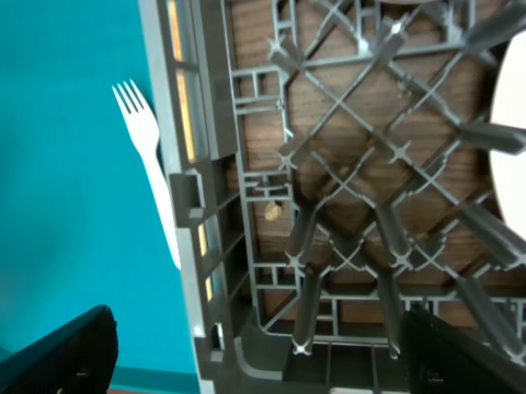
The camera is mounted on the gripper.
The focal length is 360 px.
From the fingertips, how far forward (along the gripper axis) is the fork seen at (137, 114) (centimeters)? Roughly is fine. 21 centimeters forward.
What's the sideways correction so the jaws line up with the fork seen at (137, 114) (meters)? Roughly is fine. Should be 0.10 meters to the left.
